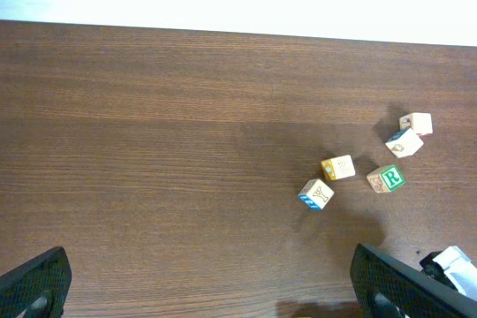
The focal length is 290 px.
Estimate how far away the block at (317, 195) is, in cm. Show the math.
True size ~ 3.6 cm
Endpoints: (306, 185), (326, 203)
Size in the image = sqrt((326 - 306)**2 + (203 - 185)**2) = 27 px
Distance from the camera = focal length * true size / size in the image = 290 * 3.6 / 27 = 38.7 cm
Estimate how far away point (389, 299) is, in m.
0.07
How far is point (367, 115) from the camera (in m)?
0.46
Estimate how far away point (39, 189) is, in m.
0.39
